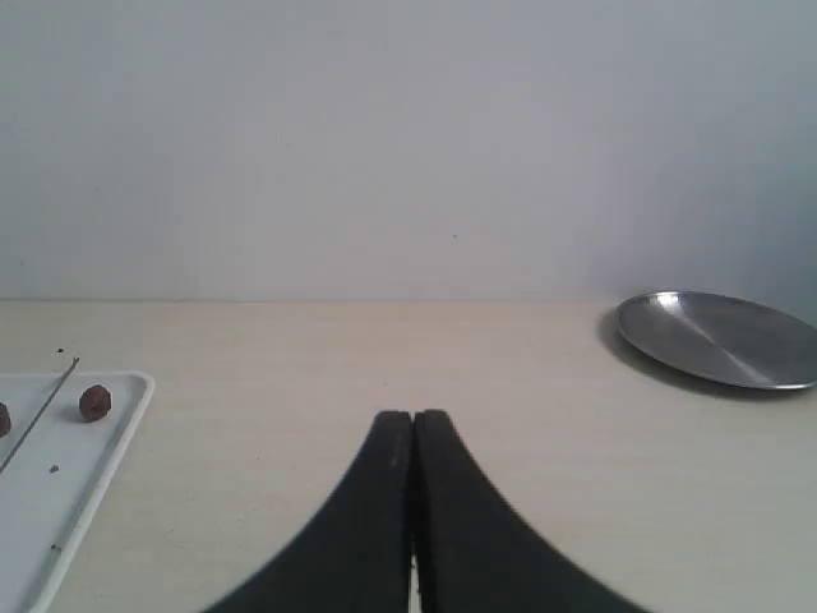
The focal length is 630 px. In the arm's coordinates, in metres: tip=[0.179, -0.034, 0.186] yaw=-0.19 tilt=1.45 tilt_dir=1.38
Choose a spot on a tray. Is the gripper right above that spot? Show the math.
Tray: pixel (77, 492)
Spot straight below the gripper: below the picture
Gap right in the picture ≈ -0.199 m
Gap up in the picture ≈ 0.204 m
Picture right, in the arm's axes = (cos(yaw), sin(yaw)) = (cos(-0.19), sin(-0.19)) = (0.982, -0.189)
Picture up, in the arm's axes = (-sin(yaw), cos(yaw)) = (0.189, 0.982)
Move = gap right × picture right + gap up × picture up = -0.199 × (0.982, -0.189) + 0.204 × (0.189, 0.982) = (-0.157, 0.238) m
New position = tip + move = (0.179, -0.034) + (-0.157, 0.238) = (0.022, 0.204) m
Distance to move = √((-0.157)² + 0.238²) = 0.285 m
Lined up (within 0.02 m)? 0.285 ≥ 0.02, so no
